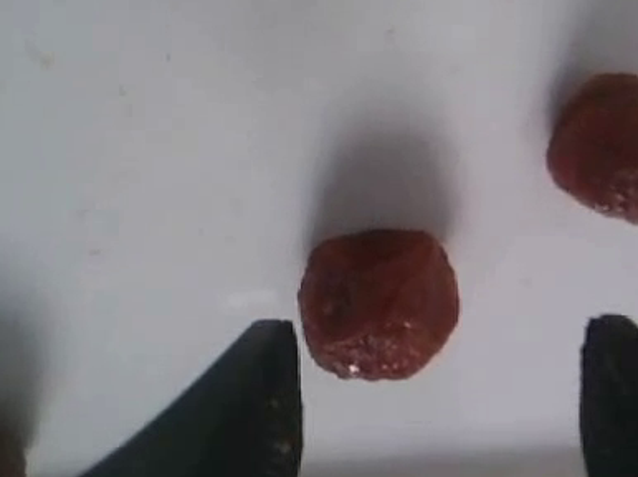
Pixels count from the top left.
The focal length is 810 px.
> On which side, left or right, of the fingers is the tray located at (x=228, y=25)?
left
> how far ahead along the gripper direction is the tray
about 46mm
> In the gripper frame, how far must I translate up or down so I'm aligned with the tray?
up by 43mm
